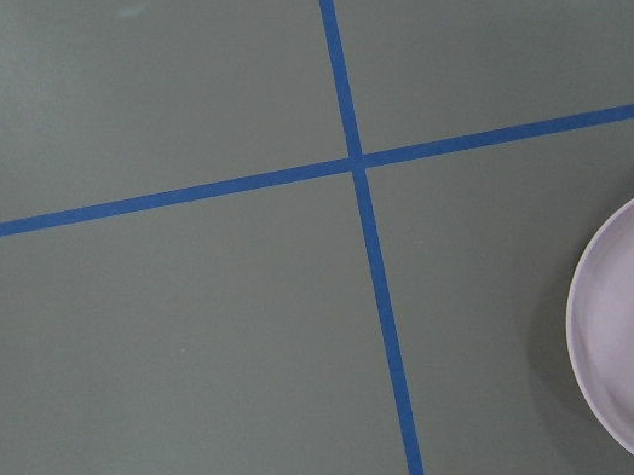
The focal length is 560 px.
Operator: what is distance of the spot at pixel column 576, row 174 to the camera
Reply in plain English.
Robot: Around 0.397 m.
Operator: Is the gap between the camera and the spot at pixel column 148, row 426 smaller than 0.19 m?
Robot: no
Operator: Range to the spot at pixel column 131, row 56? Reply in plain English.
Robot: Estimated at 0.413 m.
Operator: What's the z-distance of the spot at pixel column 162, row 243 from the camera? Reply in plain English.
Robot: It's about 0.408 m away.
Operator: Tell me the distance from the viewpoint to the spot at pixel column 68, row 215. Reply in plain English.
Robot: It's 0.412 m away.
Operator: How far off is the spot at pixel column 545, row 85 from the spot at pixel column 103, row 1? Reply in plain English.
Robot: Looks like 0.331 m.
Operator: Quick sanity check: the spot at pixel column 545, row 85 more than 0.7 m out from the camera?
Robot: no
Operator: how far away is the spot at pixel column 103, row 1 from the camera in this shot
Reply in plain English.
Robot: Roughly 0.415 m from the viewpoint.
